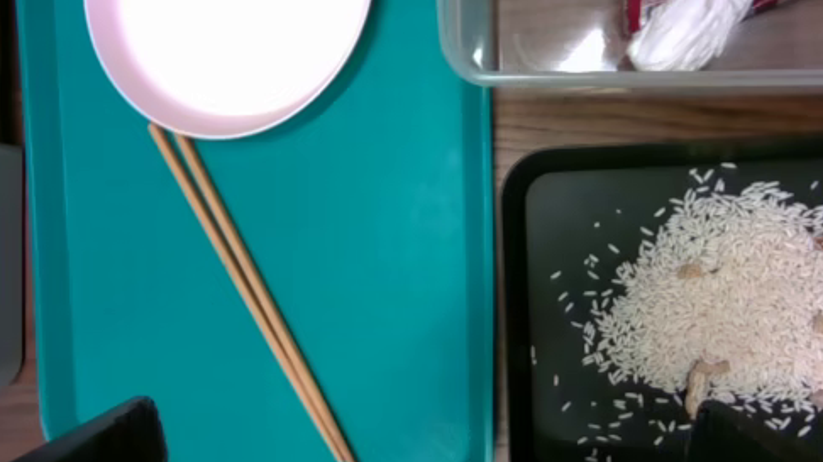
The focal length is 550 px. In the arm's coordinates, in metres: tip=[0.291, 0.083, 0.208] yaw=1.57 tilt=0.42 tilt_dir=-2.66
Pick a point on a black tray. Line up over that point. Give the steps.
Black tray: pixel (539, 347)
Spot straight below the gripper: (503, 272)
Offset right in the picture ≈ 0.019 m
Offset up in the picture ≈ -0.044 m
Picture right, in the arm's axes = (cos(yaw), sin(yaw)) = (cos(1.57), sin(1.57)) = (0.001, 1.000)
Picture up, in the arm's axes = (-sin(yaw), cos(yaw)) = (-1.000, 0.001)
Move = offset right × picture right + offset up × picture up = 0.019 × (0.001, 1.000) + (-0.044) × (-1.000, 0.001) = (0.044, 0.019) m
Target = tip + move = (0.291, 0.083) + (0.044, 0.019) = (0.335, 0.102) m
Length of the move = √(0.044² + 0.019²) = 0.048 m
Lined up to begin with (within 0.02 m)? 0.048 ≥ 0.02, so no
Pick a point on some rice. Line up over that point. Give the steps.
Rice: pixel (767, 291)
Spot straight below the gripper: (503, 272)
Offset right in the picture ≈ 0.132 m
Offset up in the picture ≈ -0.007 m
Picture right, in the arm's axes = (cos(yaw), sin(yaw)) = (cos(1.57), sin(1.57)) = (0.001, 1.000)
Picture up, in the arm's axes = (-sin(yaw), cos(yaw)) = (-1.000, 0.001)
Move = offset right × picture right + offset up × picture up = 0.132 × (0.001, 1.000) + (-0.007) × (-1.000, 0.001) = (0.007, 0.132) m
Target = tip + move = (0.291, 0.083) + (0.007, 0.132) = (0.298, 0.215) m
Length of the move = √(0.007² + 0.132²) = 0.132 m
Lined up to begin with (within 0.02 m)? 0.132 ≥ 0.02, so no
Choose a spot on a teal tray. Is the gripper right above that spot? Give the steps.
Teal tray: pixel (412, 264)
Spot straight below the gripper: (503, 272)
Offset right in the picture ≈ -0.053 m
Offset up in the picture ≈ 0.001 m
Picture right, in the arm's axes = (cos(yaw), sin(yaw)) = (cos(1.57), sin(1.57)) = (0.001, 1.000)
Picture up, in the arm's axes = (-sin(yaw), cos(yaw)) = (-1.000, 0.001)
Move = offset right × picture right + offset up × picture up = -0.053 × (0.001, 1.000) + 0.001 × (-1.000, 0.001) = (-0.001, -0.053) m
Target = tip + move = (0.291, 0.083) + (-0.001, -0.053) = (0.290, 0.030) m
Length of the move = √((-0.001)² + (-0.053)²) = 0.053 m
Lined up (within 0.02 m)? 0.053 ≥ 0.02, so no
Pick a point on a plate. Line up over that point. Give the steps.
Plate: pixel (226, 19)
Spot straight below the gripper: (503, 272)
Offset right in the picture ≈ -0.169 m
Offset up in the picture ≈ 0.148 m
Picture right, in the arm's axes = (cos(yaw), sin(yaw)) = (cos(1.57), sin(1.57)) = (0.001, 1.000)
Picture up, in the arm's axes = (-sin(yaw), cos(yaw)) = (-1.000, 0.001)
Move = offset right × picture right + offset up × picture up = -0.169 × (0.001, 1.000) + 0.148 × (-1.000, 0.001) = (-0.148, -0.169) m
Target = tip + move = (0.291, 0.083) + (-0.148, -0.169) = (0.143, -0.086) m
Length of the move = √((-0.148)² + (-0.169)²) = 0.225 m
Lined up to begin with (within 0.02 m)? 0.225 ≥ 0.02, so no
